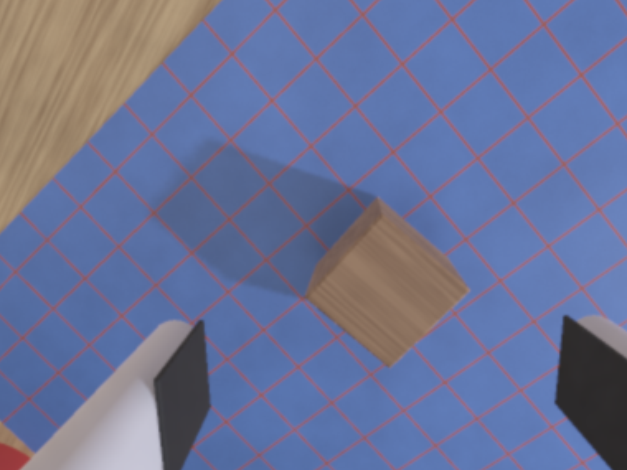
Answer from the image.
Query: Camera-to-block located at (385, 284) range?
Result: 0.165 m from the camera.
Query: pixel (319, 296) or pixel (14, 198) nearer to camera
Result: Looks like pixel (319, 296).
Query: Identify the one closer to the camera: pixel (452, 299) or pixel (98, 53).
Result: Pixel (452, 299) is closer to the camera.
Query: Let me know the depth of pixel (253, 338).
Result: 0.230 m.
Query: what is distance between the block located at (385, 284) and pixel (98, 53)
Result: Estimated: 0.176 m.
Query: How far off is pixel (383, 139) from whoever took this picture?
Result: Roughly 0.197 m from the viewpoint.
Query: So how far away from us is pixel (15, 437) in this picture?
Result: 0.266 m or so.
